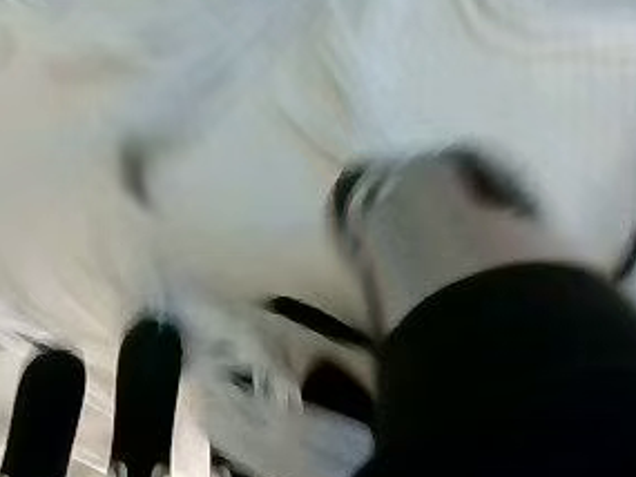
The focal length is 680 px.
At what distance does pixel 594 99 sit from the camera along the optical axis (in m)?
0.12

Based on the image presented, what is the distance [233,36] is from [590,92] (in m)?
0.06

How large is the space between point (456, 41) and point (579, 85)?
20 millimetres

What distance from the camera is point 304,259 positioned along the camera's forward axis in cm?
12.2

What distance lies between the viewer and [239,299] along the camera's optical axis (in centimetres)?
12.4

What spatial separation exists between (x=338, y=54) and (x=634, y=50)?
44 millimetres

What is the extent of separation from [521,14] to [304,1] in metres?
0.04

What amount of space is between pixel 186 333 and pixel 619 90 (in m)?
0.08

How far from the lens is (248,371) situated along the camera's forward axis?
0.387 feet

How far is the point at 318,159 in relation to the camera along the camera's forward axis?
12.7cm

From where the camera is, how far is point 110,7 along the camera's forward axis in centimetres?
15.3

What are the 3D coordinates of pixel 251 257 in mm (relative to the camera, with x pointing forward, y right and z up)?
(127, -12, -3)

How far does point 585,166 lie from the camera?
0.12 m

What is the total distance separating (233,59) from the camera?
13.7cm

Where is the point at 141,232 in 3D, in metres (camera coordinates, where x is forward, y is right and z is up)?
(0.137, -0.036, 0.002)

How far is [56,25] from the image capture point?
15.9 cm

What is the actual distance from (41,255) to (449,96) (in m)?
0.09

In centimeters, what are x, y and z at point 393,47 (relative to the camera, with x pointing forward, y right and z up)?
(12.7, 1.2, 3.2)
